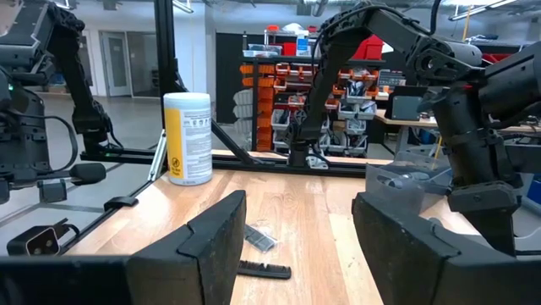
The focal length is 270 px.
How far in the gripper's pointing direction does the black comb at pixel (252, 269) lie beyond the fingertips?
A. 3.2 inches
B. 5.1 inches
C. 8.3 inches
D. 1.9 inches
C

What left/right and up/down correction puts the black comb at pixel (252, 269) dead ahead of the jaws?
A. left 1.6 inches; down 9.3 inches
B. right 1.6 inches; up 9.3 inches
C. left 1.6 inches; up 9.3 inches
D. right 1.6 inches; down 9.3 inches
A

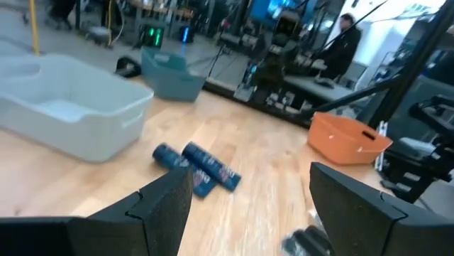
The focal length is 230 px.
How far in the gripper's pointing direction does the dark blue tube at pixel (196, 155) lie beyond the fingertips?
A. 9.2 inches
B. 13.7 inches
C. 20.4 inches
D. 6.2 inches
A

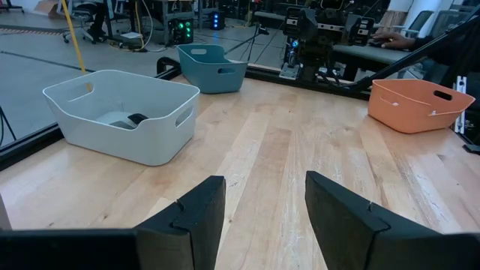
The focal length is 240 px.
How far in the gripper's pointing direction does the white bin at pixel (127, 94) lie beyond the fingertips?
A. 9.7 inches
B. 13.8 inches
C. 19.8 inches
B

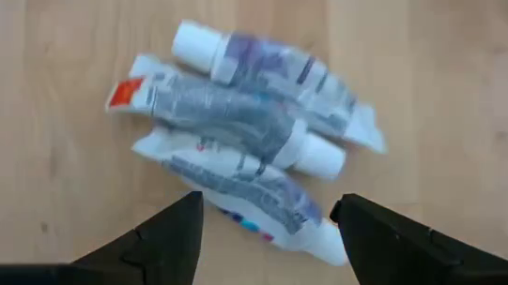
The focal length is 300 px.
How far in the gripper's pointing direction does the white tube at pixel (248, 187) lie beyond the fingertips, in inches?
0.6 inches

